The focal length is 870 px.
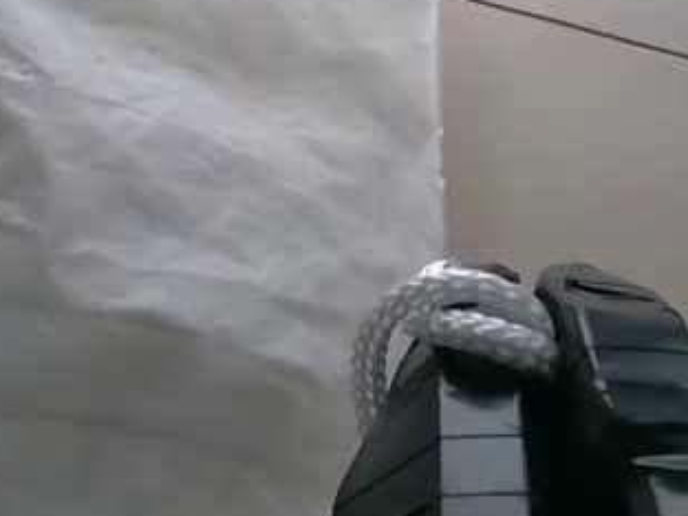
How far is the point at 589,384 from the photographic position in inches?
2.64

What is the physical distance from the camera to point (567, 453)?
2.69 inches

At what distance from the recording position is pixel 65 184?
0.326 ft

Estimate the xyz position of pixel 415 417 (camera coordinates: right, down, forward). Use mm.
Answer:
(6, 13, 68)

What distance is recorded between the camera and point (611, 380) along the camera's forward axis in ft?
0.218

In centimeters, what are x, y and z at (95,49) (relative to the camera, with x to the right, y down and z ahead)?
(-3.0, -2.5, 10.7)

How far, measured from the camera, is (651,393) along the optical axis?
0.214ft

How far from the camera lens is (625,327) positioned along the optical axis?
2.83 inches

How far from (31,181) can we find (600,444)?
0.068m

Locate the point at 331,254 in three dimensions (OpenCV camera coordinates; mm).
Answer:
(-1, 0, 111)

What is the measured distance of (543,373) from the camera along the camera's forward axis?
72 millimetres

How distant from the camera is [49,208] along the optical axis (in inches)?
3.88

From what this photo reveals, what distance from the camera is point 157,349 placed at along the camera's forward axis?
0.097 m

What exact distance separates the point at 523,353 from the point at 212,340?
1.57 inches

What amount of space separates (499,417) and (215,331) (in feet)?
0.136

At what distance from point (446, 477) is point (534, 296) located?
0.022m
